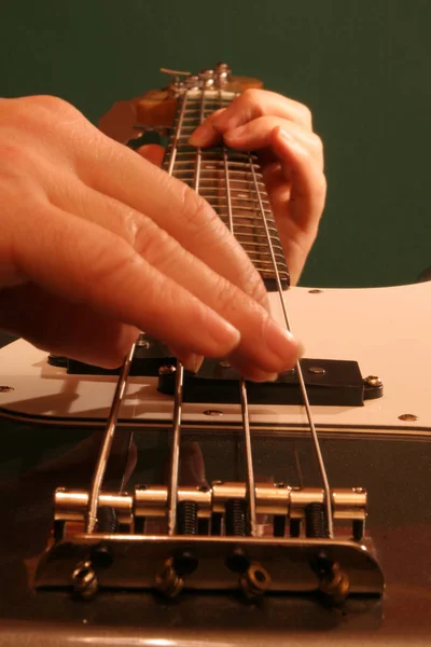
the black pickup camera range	16 in.
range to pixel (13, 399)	16 in.
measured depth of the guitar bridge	11 in.
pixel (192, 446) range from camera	14 in.
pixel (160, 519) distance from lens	12 in.
